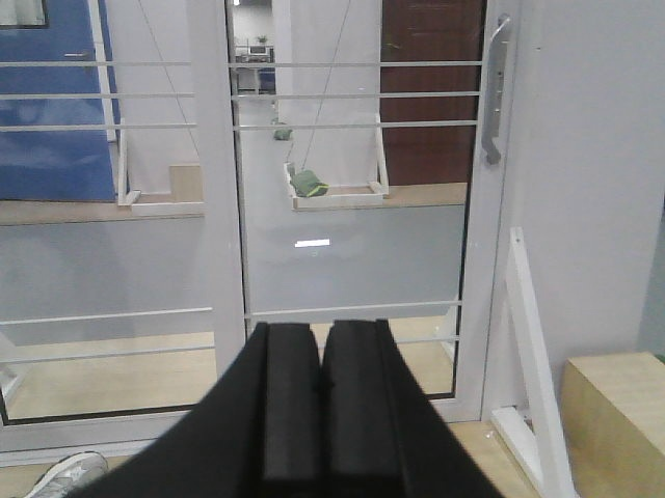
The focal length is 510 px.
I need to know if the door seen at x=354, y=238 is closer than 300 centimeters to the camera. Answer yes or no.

Yes.

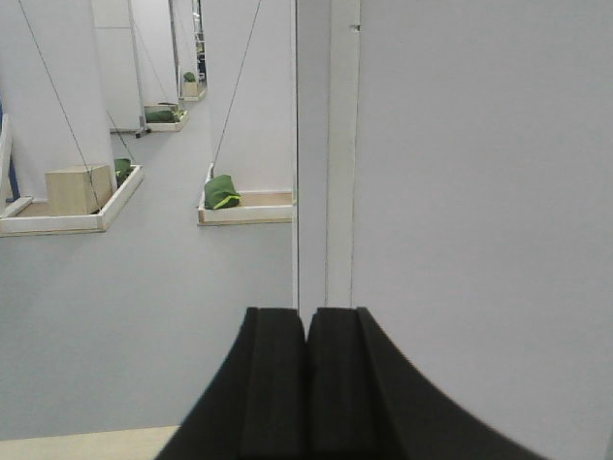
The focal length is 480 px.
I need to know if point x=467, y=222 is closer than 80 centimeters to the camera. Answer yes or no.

Yes.

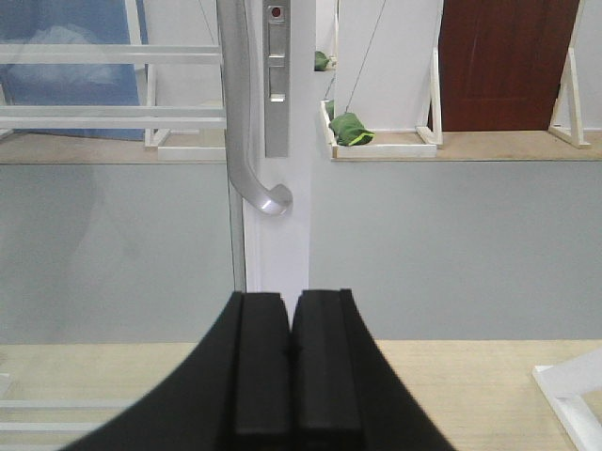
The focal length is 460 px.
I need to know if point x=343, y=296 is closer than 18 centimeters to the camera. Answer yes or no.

Yes.

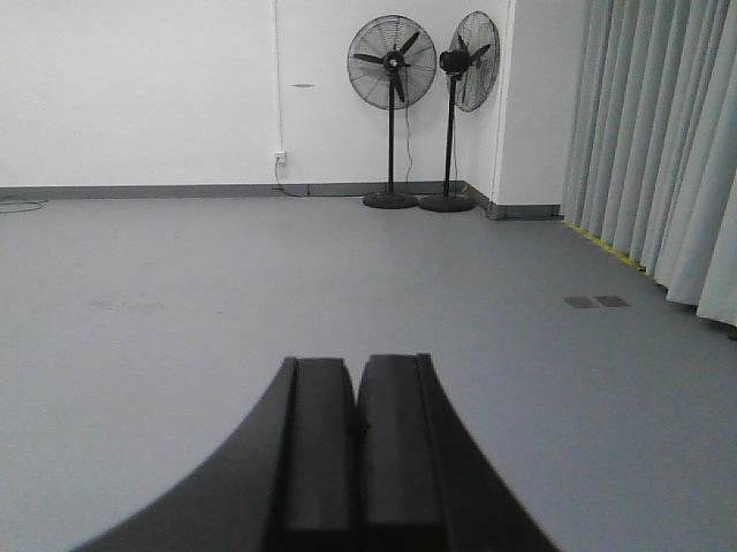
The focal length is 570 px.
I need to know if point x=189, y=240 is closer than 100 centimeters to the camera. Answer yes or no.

No.

